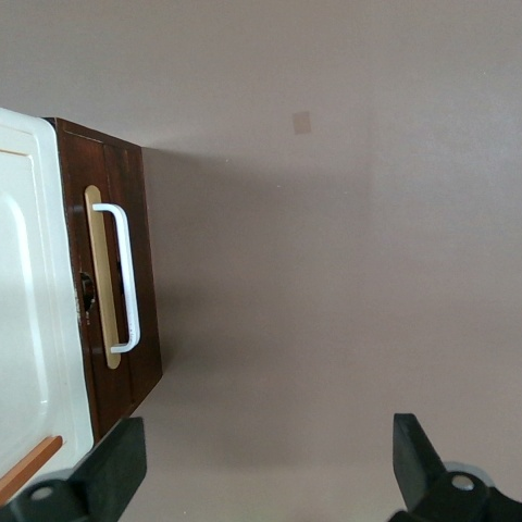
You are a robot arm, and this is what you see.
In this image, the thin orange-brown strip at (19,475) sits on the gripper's left.
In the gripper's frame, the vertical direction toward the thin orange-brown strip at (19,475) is down.
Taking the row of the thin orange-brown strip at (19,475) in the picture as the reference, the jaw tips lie above it.
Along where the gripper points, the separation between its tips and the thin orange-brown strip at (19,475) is 0.145 meters.
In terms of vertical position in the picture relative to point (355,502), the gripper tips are further up.
